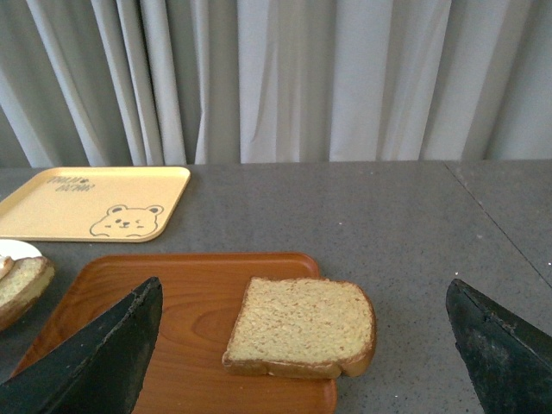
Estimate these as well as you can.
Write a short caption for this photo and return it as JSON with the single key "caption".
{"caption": "A slice of bread resting over the edge of a brown tray on a grey table"}

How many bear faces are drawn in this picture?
There is one bear face drawn in the picture.

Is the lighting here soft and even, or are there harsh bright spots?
The lighting is soft and fairly even, with no harsh bright spots.

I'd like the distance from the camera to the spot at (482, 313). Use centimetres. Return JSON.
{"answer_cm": 8.3}

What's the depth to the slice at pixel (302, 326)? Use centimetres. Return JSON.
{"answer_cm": 35.0}

